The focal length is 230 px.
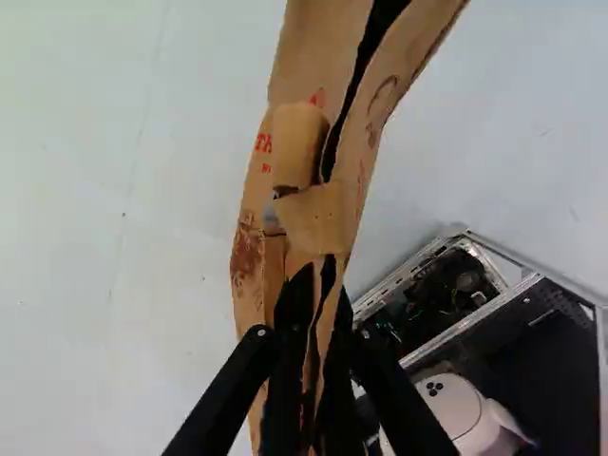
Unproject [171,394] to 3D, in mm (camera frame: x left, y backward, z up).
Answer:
(536, -854, -600)

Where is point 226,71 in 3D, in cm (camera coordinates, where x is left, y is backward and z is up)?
(20.4, -53.6, 39.4)

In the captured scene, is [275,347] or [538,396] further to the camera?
[538,396]

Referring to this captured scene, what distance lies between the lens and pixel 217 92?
550 millimetres

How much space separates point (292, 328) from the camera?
4.93 inches

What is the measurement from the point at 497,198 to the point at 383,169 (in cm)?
31.7

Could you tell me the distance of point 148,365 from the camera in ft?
2.676

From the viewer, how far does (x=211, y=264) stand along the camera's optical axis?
2.251 ft

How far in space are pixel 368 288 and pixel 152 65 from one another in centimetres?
81.3

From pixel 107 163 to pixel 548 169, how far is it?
117.0 cm

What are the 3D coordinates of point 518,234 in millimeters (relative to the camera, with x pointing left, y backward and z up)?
(-576, -625, 9)

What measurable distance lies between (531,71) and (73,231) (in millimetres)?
1299

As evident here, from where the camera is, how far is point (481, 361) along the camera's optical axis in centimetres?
36.1

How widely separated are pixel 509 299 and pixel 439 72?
50.7 cm

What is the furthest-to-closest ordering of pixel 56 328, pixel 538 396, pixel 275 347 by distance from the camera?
pixel 56 328, pixel 538 396, pixel 275 347

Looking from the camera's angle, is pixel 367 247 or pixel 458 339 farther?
pixel 367 247

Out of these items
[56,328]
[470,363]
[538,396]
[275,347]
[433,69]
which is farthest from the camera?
[56,328]

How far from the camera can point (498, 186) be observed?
1.931ft

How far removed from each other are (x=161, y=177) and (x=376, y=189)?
1.917ft

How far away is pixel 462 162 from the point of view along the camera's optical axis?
57.5cm

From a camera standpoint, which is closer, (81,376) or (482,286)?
(482,286)

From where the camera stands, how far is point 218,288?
0.709 metres

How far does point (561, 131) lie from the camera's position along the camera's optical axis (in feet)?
1.779
